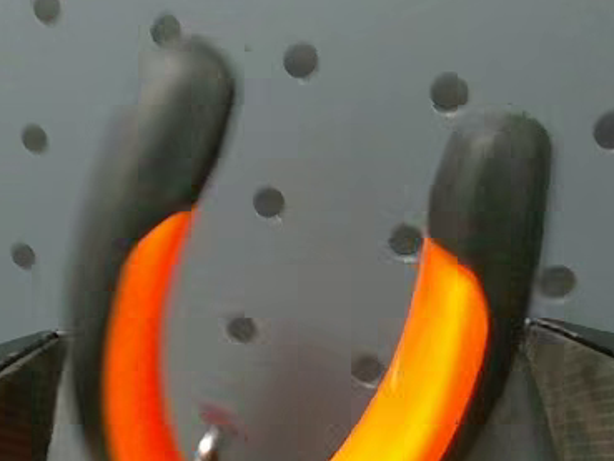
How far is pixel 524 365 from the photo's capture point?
0.106 metres

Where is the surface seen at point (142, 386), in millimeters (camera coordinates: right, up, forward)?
(-22, -21, 85)

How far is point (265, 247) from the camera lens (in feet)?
0.391

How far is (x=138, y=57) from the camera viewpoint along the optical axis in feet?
0.390

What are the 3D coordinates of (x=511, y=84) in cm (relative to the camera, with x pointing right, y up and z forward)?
(3.1, 2.2, 10.7)

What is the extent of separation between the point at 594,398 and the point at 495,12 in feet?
0.191

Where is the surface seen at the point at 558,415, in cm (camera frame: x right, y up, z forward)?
(3.3, -2.5, 8.9)

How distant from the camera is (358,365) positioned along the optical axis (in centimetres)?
11.8

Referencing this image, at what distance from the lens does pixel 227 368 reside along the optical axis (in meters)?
0.124

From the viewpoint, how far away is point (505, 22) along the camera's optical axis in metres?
0.105

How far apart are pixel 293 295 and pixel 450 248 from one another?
0.041 metres

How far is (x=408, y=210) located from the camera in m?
0.113

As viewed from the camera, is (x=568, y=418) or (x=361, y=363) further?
(x=361, y=363)

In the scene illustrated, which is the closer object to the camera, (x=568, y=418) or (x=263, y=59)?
(x=568, y=418)

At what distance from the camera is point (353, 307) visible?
117 millimetres

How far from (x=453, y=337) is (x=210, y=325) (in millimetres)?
53

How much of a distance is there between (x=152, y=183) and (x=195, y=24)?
0.162ft

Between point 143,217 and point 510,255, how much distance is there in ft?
0.150

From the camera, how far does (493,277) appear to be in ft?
0.281

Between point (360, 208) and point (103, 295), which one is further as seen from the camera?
point (360, 208)
